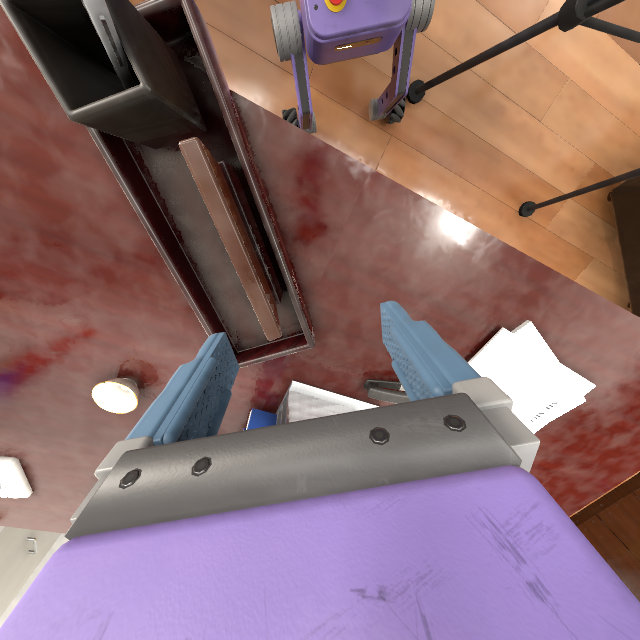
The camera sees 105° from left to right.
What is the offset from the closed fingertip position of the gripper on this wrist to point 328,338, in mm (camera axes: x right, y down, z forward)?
(24, 23, 286)

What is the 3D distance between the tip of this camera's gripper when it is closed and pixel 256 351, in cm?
28.1

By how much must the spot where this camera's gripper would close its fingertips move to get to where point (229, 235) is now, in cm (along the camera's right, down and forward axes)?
(-6.9, -8.3, 5.4)

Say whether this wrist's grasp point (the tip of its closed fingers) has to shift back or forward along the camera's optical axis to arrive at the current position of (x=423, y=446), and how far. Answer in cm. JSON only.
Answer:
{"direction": "back", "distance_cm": 10.0}

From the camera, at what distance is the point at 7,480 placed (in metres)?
0.526

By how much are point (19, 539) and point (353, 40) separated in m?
2.058

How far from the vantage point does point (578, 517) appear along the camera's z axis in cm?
235.2

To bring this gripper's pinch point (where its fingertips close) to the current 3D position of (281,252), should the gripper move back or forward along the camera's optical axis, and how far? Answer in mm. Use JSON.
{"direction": "forward", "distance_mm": 168}

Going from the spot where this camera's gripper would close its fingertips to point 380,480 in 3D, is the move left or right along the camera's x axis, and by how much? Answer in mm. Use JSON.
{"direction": "right", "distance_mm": 21}

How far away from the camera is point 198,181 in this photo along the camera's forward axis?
0.188 metres

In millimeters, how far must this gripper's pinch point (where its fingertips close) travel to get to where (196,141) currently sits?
166

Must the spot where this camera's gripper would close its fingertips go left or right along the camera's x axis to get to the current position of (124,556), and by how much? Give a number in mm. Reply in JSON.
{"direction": "left", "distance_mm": 27}

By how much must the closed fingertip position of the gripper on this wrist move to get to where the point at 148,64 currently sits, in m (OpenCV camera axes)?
(-0.126, -0.211, 0.037)

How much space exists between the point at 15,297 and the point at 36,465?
429 mm

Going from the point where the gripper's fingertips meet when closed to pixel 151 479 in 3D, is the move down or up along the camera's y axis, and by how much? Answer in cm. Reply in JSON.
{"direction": "down", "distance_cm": 2.7}

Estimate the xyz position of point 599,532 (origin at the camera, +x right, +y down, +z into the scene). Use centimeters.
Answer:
(251.5, 191.2, 217.7)

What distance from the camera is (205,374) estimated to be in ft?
0.369

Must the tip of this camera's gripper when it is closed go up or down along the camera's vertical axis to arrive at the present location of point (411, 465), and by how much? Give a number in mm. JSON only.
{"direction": "down", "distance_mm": 20}

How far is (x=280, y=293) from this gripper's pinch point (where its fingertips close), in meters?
0.223

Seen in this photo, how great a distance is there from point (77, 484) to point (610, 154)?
7.013 ft
